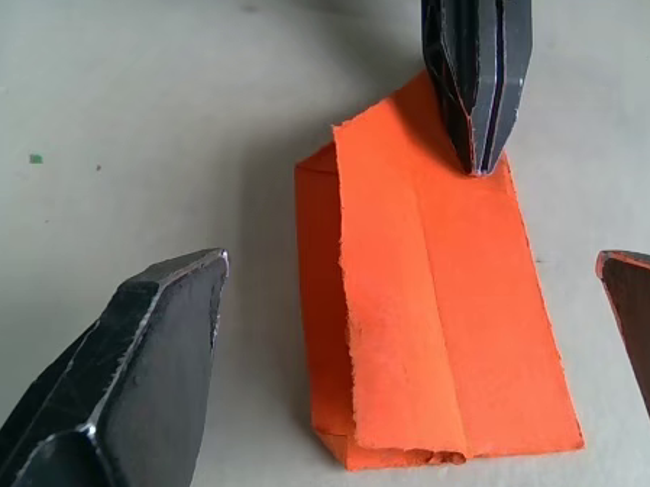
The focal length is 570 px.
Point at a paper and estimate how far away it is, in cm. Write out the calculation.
Location: (435, 365)
Edges: (362, 115), (455, 462)
Size in the image = sqrt((455 - 362)^2 + (462 - 115)^2) = 359 px
Real size: about 9.5 cm
Distance = focal length * real size / size in the image = 570 * 9.5 / 359 = 15.1 cm
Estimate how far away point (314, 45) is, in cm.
19.3
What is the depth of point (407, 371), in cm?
13.0
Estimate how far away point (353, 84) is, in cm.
19.0
